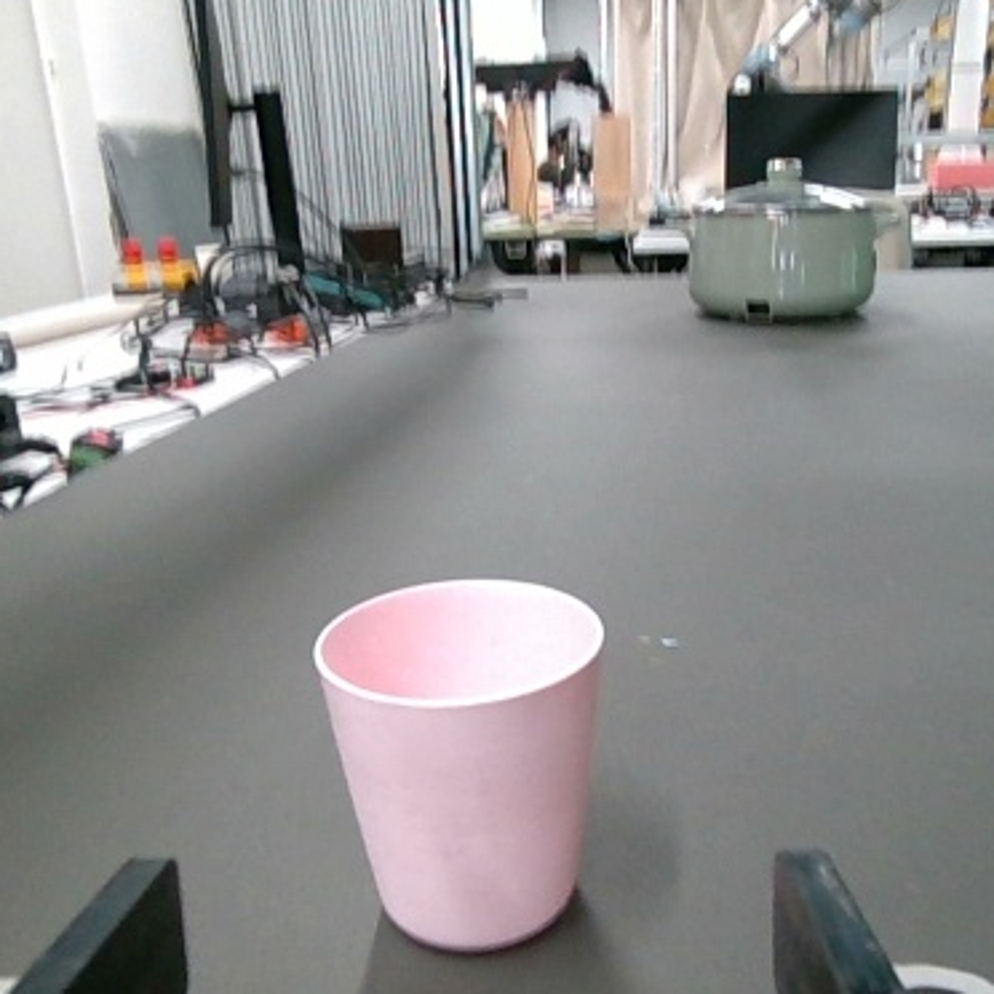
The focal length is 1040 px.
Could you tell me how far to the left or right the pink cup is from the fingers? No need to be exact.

left 1 cm

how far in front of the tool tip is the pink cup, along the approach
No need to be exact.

approximately 9 cm

